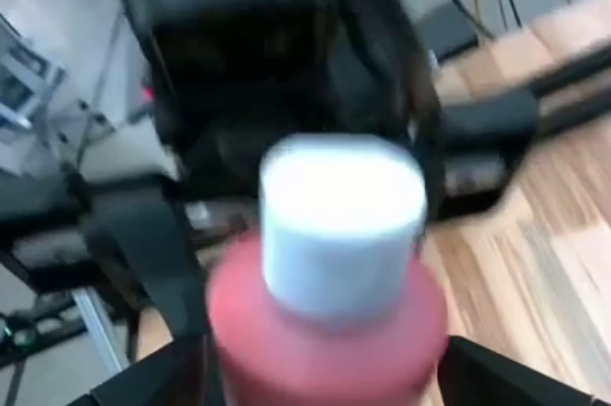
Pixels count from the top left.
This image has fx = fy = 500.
Does a band rising from the image's bottom edge touch the cap at (343, 180) before it touches the bottle at (329, 319)?
Answer:
no
Going from the bottom of the image toward the top, which do you get to later: the bottle at (329, 319) or the cap at (343, 180)?
Answer:
the cap
